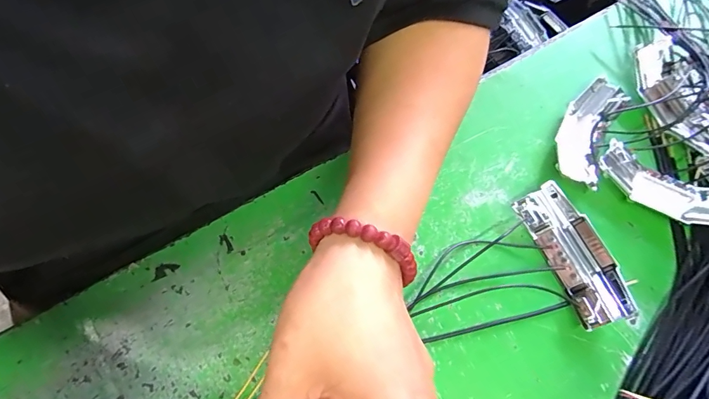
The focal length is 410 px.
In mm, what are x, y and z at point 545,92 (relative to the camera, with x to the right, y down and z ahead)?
(165, -92, 352)

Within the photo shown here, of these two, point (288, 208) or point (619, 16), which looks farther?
point (619, 16)

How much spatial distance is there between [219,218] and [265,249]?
43 mm

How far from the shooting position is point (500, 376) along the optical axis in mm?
264

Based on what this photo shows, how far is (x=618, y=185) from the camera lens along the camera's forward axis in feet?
1.004

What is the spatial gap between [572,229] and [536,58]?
0.548 feet

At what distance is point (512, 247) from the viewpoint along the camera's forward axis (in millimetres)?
293

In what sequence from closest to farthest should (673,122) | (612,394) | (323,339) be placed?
(323,339) → (612,394) → (673,122)

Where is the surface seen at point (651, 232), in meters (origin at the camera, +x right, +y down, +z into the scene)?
(0.217, 0.024, 0.299)

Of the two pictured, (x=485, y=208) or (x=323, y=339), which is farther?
(x=485, y=208)

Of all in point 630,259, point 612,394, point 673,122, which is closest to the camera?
point 612,394

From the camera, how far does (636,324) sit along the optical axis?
0.895ft

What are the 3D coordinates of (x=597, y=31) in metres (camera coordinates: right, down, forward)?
(0.229, -0.158, 0.384)

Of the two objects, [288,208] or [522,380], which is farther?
[288,208]

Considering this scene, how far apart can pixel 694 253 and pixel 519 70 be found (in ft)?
0.642

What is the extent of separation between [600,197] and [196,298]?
0.303 metres

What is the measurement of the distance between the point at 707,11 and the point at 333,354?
1.533 feet

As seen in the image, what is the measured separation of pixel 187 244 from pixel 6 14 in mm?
195

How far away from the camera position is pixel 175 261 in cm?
29.1

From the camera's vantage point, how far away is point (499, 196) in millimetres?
311

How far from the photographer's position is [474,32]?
246mm

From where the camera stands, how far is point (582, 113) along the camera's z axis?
1.096 ft

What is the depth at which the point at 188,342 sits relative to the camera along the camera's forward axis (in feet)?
0.882
